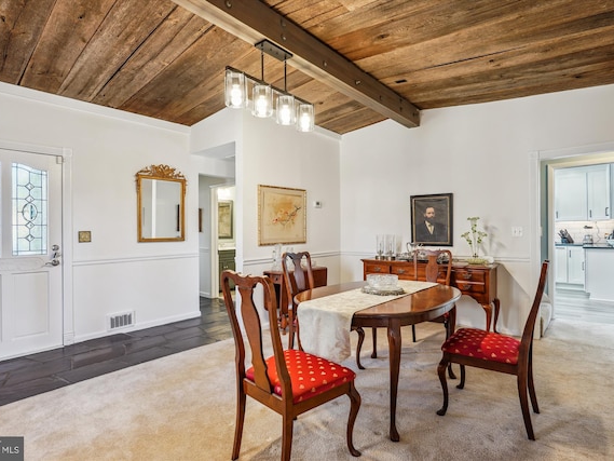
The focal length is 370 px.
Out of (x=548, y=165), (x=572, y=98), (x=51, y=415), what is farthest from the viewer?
(x=548, y=165)

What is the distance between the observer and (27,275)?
3.47 meters

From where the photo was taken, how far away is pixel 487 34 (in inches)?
112

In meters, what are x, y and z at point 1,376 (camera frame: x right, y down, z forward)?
(-2.52, 1.20, 2.96)

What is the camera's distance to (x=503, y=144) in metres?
4.32

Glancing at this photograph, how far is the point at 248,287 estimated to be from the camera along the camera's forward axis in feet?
5.48

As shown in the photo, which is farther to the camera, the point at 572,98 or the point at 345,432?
the point at 572,98

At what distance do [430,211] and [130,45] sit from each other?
3748 millimetres

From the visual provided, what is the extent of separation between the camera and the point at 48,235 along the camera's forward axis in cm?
361

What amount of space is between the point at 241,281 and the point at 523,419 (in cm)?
183

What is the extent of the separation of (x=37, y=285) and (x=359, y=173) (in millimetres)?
4153

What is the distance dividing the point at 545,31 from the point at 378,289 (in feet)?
7.43

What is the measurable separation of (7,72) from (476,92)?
4.56 m

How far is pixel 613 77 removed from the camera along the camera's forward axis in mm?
3625

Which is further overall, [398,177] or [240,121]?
[398,177]

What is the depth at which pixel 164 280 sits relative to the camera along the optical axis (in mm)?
4612

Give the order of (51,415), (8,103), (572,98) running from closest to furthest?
(51,415)
(8,103)
(572,98)

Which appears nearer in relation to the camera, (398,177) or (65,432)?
(65,432)

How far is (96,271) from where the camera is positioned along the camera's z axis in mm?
3961

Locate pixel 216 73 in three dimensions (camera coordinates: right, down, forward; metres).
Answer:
(-0.86, -1.47, 3.45)

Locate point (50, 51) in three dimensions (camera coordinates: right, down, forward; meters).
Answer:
(-2.03, -1.42, 2.85)

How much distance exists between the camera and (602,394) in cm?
270

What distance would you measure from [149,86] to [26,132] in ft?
4.04
